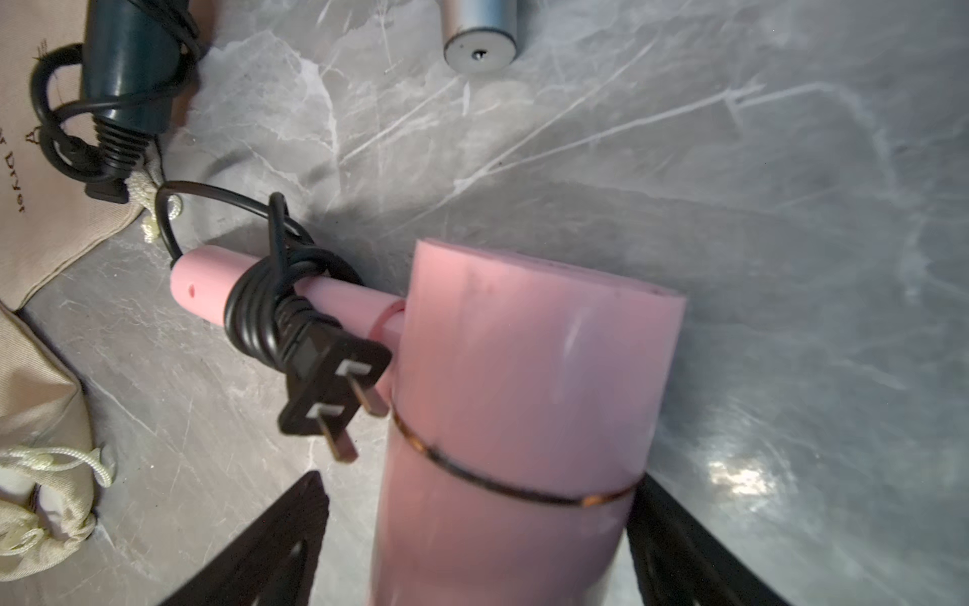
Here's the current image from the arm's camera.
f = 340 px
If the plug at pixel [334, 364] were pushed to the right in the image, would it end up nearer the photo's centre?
Yes.
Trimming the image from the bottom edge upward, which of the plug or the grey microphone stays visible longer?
The grey microphone.
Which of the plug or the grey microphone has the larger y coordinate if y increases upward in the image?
The grey microphone.
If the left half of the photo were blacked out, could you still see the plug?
No.
